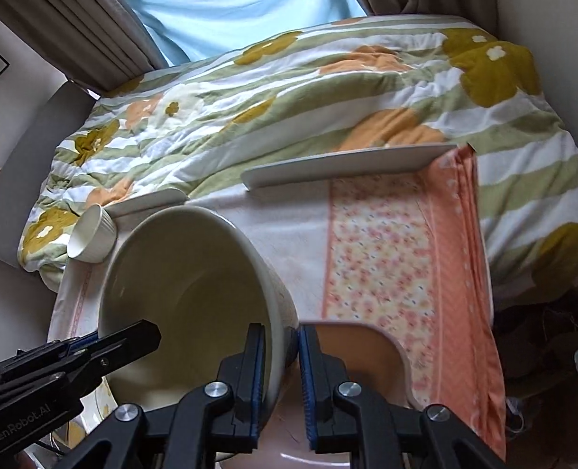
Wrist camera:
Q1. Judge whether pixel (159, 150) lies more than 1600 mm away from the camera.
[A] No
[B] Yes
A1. A

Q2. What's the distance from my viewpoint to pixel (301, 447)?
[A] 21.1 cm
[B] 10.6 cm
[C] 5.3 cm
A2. A

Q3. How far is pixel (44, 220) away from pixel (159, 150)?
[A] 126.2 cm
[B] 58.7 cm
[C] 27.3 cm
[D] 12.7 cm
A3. B

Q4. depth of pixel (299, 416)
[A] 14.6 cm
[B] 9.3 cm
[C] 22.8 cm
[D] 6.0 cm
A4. C

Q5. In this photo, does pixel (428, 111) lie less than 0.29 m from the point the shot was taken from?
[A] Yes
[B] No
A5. B

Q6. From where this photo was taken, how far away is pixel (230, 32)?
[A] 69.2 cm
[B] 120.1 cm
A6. B

